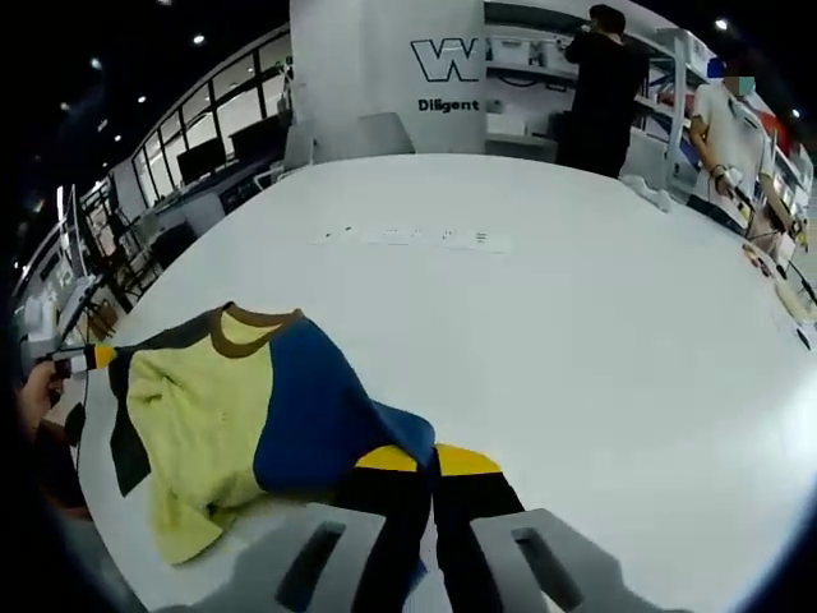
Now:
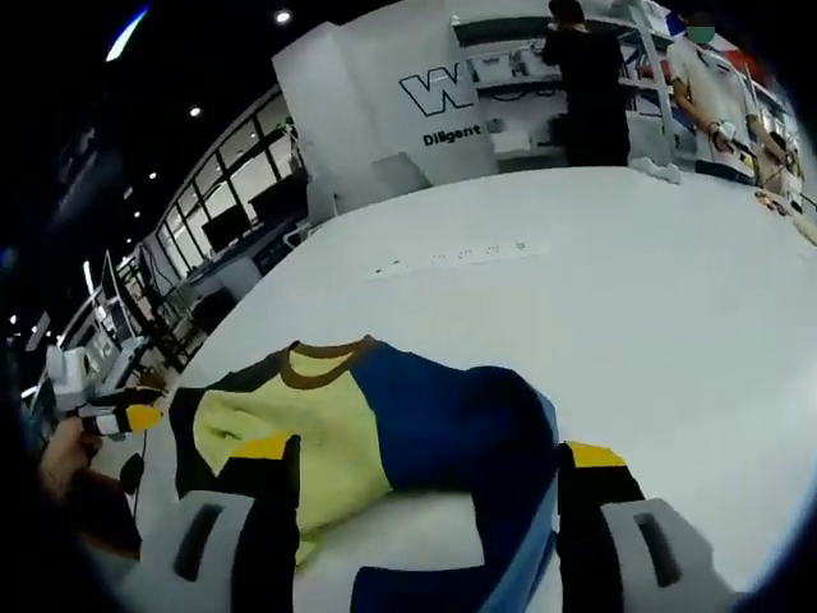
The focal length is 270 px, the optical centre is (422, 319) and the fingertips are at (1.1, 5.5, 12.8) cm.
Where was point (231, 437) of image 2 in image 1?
[154, 401]
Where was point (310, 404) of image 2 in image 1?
[226, 374]
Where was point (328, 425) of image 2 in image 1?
[236, 400]
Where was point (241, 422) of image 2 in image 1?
[167, 385]
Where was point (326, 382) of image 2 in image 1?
[247, 353]
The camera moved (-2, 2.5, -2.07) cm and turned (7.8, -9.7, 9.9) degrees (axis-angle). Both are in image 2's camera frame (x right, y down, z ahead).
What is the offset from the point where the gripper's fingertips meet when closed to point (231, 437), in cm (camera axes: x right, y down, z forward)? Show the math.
Match in image 1: (154, 401)
Lens distortion: too large to triangulate
Depth by eye ≈ 22.6 cm
Right of the camera ≈ -21.6 cm
Down from the camera ≈ 13.3 cm
Offset = (right, down, depth) − fingertips = (-21.6, 13.3, 22.6) − (1.1, 5.5, 12.8) = (-22.7, 7.8, 9.8) cm
Is that point where the fingertips would close? no
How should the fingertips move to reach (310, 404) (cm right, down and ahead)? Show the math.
Match in image 1: (226, 374)
Lens distortion: too large to triangulate
Depth by eye ≈ 22.2 cm
Right of the camera ≈ -10.2 cm
Down from the camera ≈ 7.7 cm
Offset = (right, down, depth) − fingertips = (-10.2, 7.7, 22.2) − (1.1, 5.5, 12.8) = (-11.3, 2.2, 9.4) cm
Is that point where the fingertips would close? no
